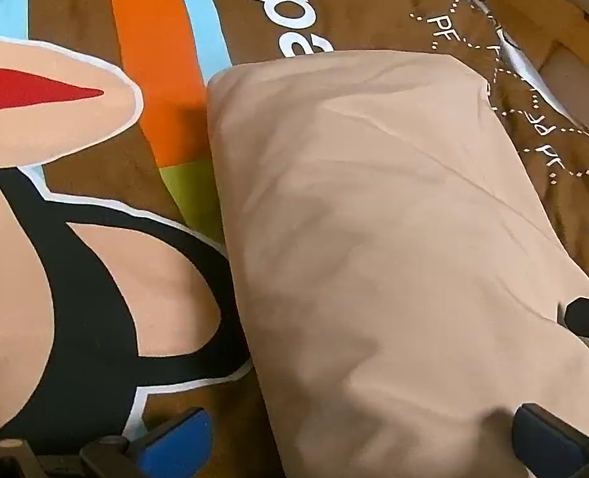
measured depth of point (x=185, y=345): 0.187 meters
point (x=166, y=296) camera depth: 0.198 meters
point (x=318, y=332) z-depth: 0.151 meters
